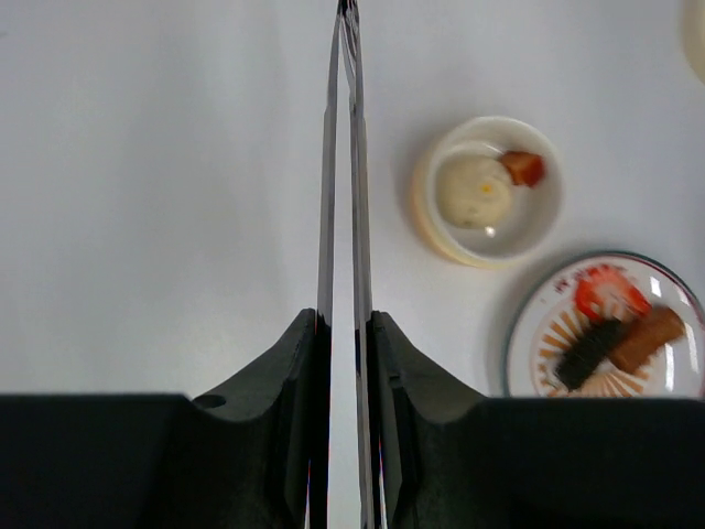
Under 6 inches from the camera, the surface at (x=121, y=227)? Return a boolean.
False
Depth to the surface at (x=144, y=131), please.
13.2 inches
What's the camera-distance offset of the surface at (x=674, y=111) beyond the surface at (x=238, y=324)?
2.1 inches
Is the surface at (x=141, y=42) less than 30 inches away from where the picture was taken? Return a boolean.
True
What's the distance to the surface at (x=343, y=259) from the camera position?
13.9 inches
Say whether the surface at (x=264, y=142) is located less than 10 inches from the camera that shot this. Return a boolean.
False
